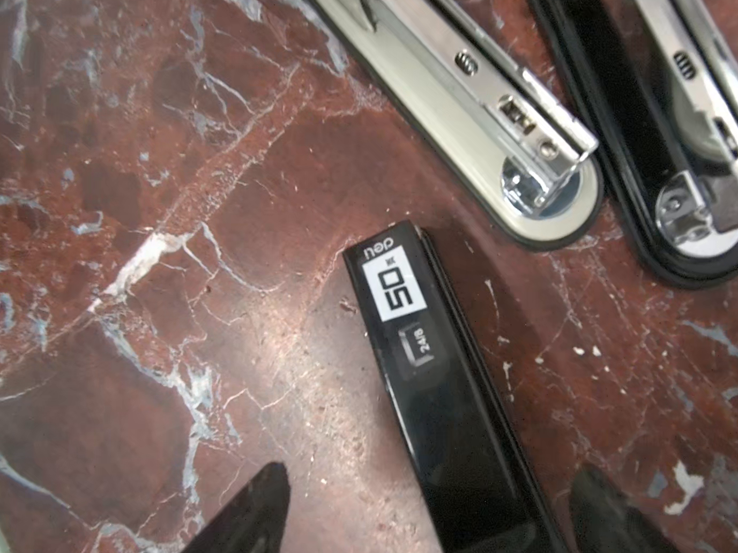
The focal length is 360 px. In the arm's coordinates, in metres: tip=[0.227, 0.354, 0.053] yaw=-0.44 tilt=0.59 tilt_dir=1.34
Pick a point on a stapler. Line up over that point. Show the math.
Stapler: pixel (513, 144)
Spot straight below the gripper: (424, 465)
Offset right in the image ~ 0.029 m
Offset up in the image ~ 0.089 m
Image right, in the arm's axes = (cos(yaw), sin(yaw)) = (cos(-0.44), sin(-0.44)) = (0.905, -0.426)
Image up, in the arm's axes = (-sin(yaw), cos(yaw)) = (0.426, 0.905)
Move = offset right * image right + offset up * image up = 0.029 * (0.905, -0.426) + 0.089 * (0.426, 0.905) = (0.064, 0.068) m
Target = tip + move = (0.227, 0.354) + (0.064, 0.068) = (0.291, 0.422) m
Distance to move = sqrt(0.064**2 + 0.068**2) = 0.093 m
Lined up to begin with (within 0.02 m)? 0.093 >= 0.02, so no
